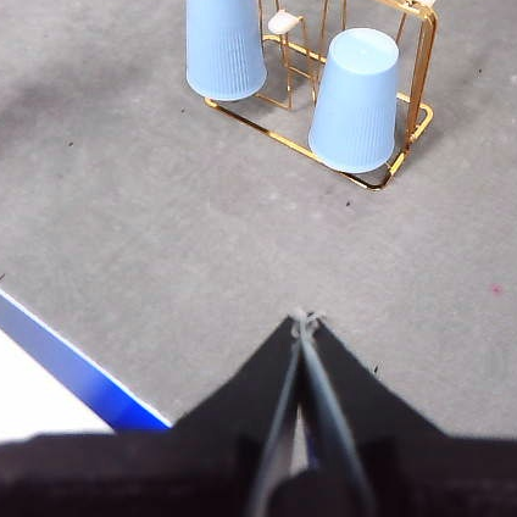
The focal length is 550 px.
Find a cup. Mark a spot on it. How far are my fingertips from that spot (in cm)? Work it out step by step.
Where the fingertips would meet: at (306, 328), depth: about 13.4 cm
Cup: at (226, 62), depth: about 49.6 cm
Ahead = object depth - fingertip depth = 49.6 - 13.4 = 36.2 cm
Right of the fingertips: about -7.3 cm
Down from the fingertips: about -17.0 cm
Straight-line distance = sqrt(ahead^2 + right^2 + down^2) = sqrt(36.2^2 + (-7.3)^2 + (-17.0)^2) = 40.7 cm
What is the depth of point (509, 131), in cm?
58.4
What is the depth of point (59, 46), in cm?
65.1
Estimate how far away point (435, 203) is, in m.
0.54
